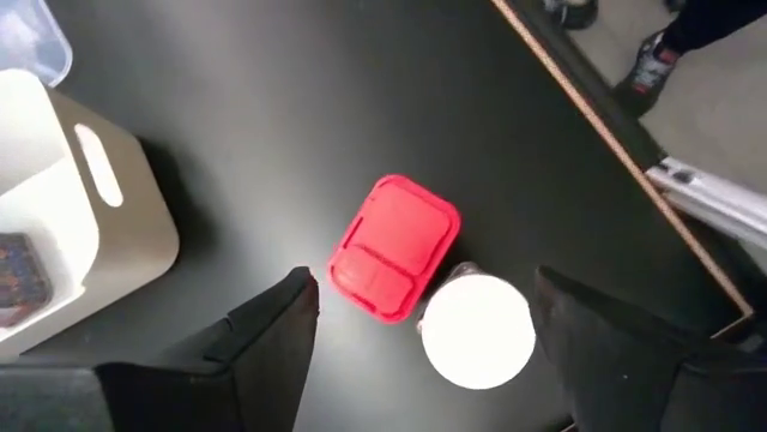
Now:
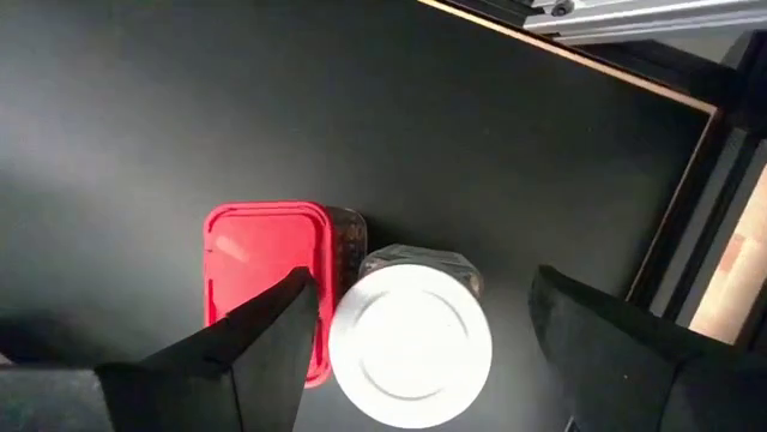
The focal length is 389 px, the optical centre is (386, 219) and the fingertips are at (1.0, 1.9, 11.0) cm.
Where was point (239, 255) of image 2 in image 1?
[390, 213]
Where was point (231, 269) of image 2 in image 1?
[380, 219]
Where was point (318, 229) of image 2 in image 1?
[449, 229]
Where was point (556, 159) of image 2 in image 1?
[612, 276]
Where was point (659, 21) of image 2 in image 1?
[752, 234]
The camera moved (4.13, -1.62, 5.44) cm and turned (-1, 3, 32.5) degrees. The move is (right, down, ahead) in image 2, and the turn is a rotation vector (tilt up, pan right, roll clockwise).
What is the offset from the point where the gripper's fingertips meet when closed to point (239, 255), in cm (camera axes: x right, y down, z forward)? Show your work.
Match in image 1: (390, 213)
Lens distortion: small
Corrected for the turn = (390, 213) rotated by (1, -3, -32.5) degrees = (365, 211)
Disparity in x = 365 - 239 = 126 px
Pixels from centre = 365 - 386 = -21 px
Depth = (focal length · move right - pixels from centre · move ahead) / disparity = (389 · 4.13 - (-21) · 5.44) / 126 = (1606.57 - (-114.24)) / 126 = 1720.81 / 126 = 13.7 cm
Right of the camera = (x - centre x) · depth / focal length = (239 - 386) · 13.7 / 389 = -5.2 cm
Down from the camera = (y - centre y) · depth / focal length = (255 - 219) · 13.7 / 389 = 1.3 cm
Offset = (right, down, depth) - fingertips = (-5.2, 1.3, 13.7) - (1.0, 1.9, 11.0) = (-6.2, -0.6, 2.7) cm
Is that point where the fingertips would close? no
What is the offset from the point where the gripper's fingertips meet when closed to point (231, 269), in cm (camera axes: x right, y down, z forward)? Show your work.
Match in image 1: (380, 219)
Lens distortion: small
Corrected for the turn = (380, 219) rotated by (1, -3, -32.5) degrees = (360, 221)
Disparity in x = 360 - 231 = 129 px
Pixels from centre = 360 - 386 = -26 px
Depth = (focal length · move right - pixels from centre · move ahead) / disparity = (389 · 4.13 - (-26) · 5.44) / 129 = (1606.57 - (-141.44)) / 129 = 1748.01 / 129 = 13.6 cm
Right of the camera = (x - centre x) · depth / focal length = (231 - 386) · 13.6 / 389 = -5.4 cm
Down from the camera = (y - centre y) · depth / focal length = (269 - 219) · 13.6 / 389 = 1.7 cm
Offset = (right, down, depth) - fingertips = (-5.4, 1.7, 13.6) - (1.0, 1.9, 11.0) = (-6.4, -0.2, 2.6) cm
Is that point where the fingertips would close? no
